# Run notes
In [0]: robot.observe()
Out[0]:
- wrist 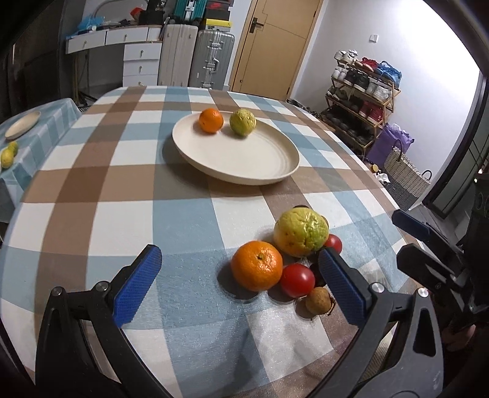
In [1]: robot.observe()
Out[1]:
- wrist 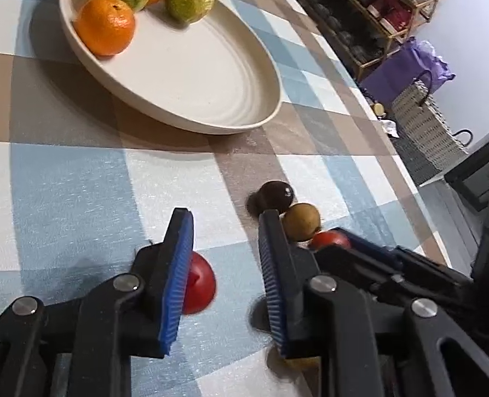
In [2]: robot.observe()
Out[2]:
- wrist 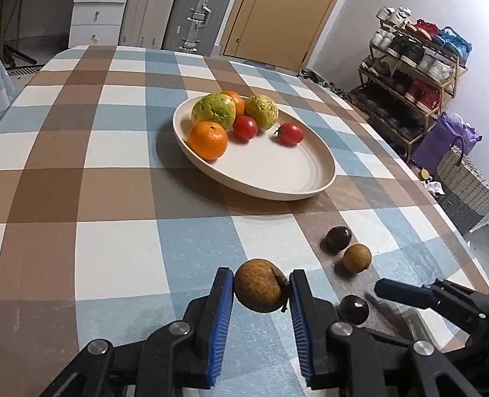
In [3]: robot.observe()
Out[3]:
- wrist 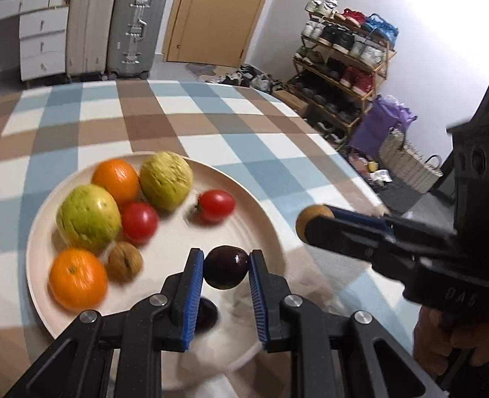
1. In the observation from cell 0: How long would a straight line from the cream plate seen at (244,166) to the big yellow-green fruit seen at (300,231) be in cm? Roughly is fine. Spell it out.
sixteen centimetres
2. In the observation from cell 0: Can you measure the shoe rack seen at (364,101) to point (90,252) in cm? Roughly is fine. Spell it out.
two hundred twenty-eight centimetres
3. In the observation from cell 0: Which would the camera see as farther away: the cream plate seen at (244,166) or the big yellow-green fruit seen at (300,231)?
the cream plate
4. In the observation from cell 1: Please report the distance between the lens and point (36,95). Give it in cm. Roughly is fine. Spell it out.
eighteen centimetres
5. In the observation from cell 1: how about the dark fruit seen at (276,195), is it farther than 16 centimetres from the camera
yes
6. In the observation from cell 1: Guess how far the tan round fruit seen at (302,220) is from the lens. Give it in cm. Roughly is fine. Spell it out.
twenty-four centimetres
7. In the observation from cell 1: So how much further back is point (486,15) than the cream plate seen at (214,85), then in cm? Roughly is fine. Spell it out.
one hundred thirteen centimetres
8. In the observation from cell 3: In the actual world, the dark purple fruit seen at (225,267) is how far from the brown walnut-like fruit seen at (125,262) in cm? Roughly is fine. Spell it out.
eight centimetres
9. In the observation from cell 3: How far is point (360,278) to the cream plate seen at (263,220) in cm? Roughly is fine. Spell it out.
sixteen centimetres
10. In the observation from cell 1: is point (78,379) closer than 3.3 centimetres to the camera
no
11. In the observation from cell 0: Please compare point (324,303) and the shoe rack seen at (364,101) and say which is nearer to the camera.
point (324,303)
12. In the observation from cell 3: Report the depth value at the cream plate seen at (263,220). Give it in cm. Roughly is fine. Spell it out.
twenty-four centimetres
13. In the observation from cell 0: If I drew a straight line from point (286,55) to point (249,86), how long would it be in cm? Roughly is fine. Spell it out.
eighty-five centimetres
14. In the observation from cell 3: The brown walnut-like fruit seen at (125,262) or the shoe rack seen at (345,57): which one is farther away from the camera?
the shoe rack
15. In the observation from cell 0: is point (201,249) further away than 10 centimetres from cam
yes
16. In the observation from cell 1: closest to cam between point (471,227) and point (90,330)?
point (90,330)
